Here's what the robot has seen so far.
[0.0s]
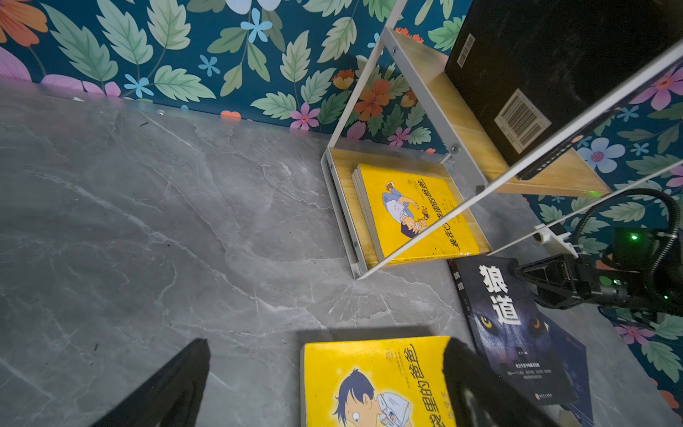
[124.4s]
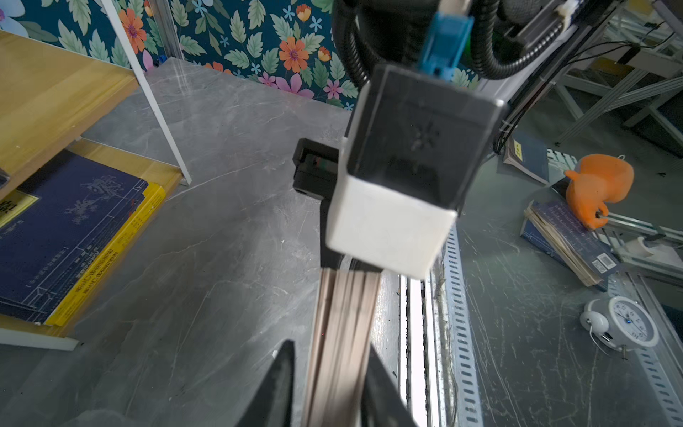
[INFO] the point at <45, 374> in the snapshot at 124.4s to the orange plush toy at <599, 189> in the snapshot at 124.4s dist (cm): 107.9
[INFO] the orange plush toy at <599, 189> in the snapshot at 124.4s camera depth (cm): 57.7
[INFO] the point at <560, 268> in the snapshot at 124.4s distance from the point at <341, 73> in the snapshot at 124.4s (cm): 71.3
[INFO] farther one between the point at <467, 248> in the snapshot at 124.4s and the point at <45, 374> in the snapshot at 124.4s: point at <467, 248> in the snapshot at 124.4s
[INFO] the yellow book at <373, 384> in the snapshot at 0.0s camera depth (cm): 25.7
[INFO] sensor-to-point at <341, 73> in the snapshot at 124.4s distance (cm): 70.7
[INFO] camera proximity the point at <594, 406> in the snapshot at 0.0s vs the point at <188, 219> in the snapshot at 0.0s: point at <188, 219> in the snapshot at 0.0s
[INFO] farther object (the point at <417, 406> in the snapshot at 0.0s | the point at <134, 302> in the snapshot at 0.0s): point at <417, 406> in the snapshot at 0.0s
